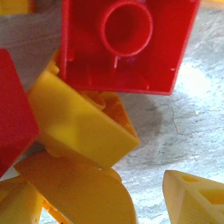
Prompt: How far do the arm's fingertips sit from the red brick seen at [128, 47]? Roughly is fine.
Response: 3 in

